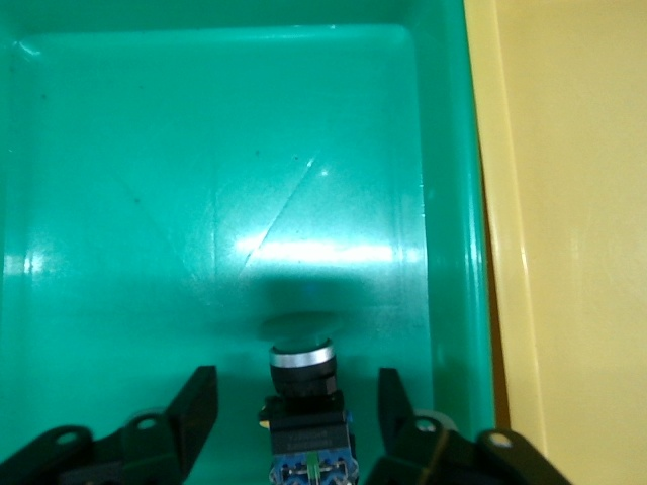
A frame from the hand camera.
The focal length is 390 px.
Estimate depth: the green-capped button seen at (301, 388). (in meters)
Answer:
0.165
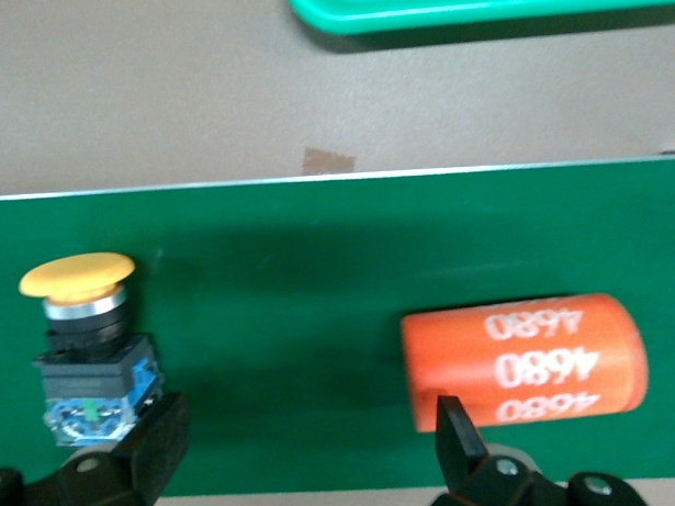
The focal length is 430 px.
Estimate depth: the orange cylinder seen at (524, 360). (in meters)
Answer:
0.155
